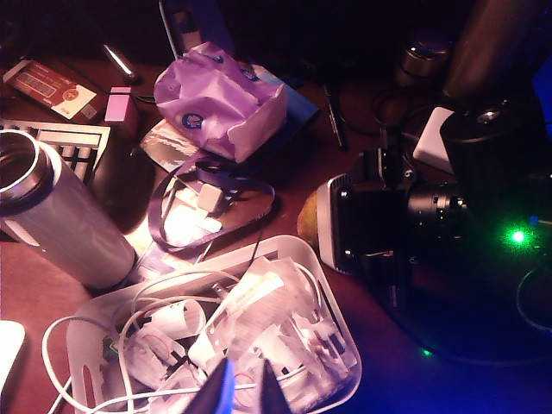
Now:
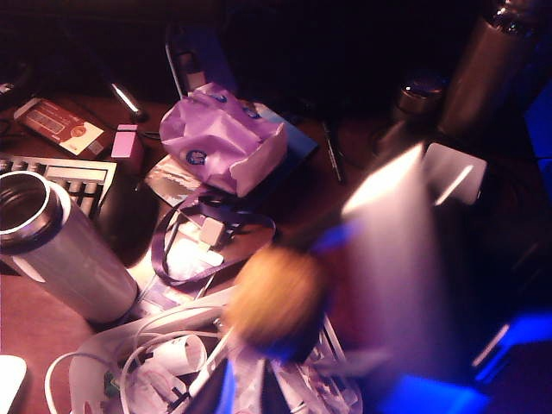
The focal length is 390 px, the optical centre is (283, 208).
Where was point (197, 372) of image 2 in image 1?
[196, 335]
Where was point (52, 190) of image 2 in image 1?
[41, 149]
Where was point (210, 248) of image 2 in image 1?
[208, 215]
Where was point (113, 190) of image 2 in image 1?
[107, 154]
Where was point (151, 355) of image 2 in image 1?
[149, 320]
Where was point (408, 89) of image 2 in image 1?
[413, 49]
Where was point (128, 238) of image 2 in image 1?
[125, 204]
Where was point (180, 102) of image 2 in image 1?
[175, 62]
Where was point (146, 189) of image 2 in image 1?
[141, 154]
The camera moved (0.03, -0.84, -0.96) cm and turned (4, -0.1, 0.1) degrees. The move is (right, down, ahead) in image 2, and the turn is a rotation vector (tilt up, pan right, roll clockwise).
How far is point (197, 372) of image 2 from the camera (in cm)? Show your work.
Same point in image 1: (196, 335)
Lens distortion: small
With the camera's turn undone = (196, 335) rotated by (-4, 0.1, -0.1) degrees = (195, 366)
Parallax in y = 366 - 372 = -6 px, too small to triangulate
Estimated depth: about 35.5 cm
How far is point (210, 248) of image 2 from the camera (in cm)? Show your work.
Same point in image 1: (208, 215)
Lens distortion: small
With the camera's turn undone = (208, 215) rotated by (-4, 0.1, -0.1) degrees = (208, 242)
Parallax in y = 242 - 248 = -6 px, too small to triangulate
Estimated depth: about 47.1 cm
